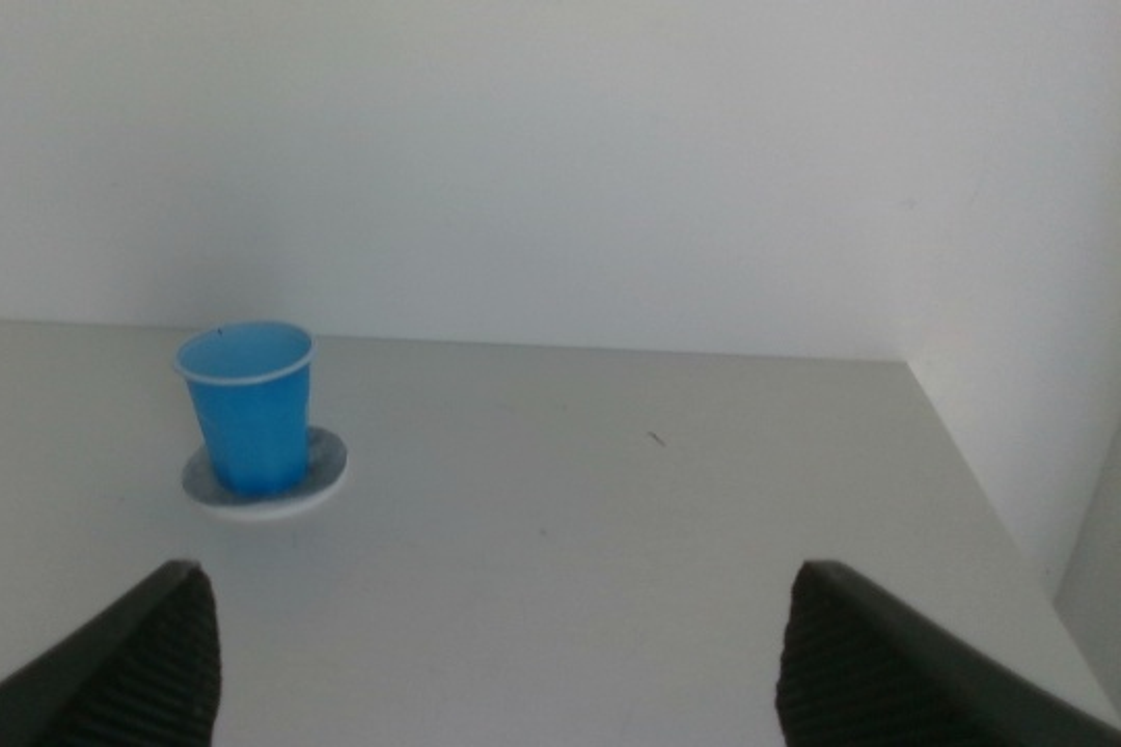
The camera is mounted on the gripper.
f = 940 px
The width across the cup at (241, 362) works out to 6 centimeters.
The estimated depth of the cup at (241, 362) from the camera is 49 centimeters.
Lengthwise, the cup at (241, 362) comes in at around 9 centimeters.
